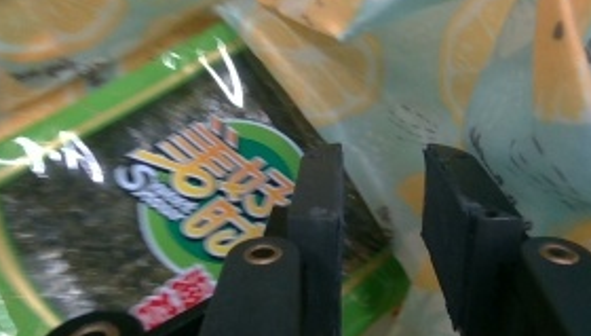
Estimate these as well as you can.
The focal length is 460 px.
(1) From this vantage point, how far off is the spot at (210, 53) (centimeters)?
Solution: 15.3 cm
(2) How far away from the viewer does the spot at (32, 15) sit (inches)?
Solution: 5.4 in
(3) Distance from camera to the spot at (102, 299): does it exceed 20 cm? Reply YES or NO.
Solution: NO
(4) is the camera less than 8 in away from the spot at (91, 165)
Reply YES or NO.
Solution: YES
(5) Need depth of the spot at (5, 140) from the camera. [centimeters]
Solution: 14.0 cm
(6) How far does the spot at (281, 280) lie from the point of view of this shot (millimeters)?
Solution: 65 mm
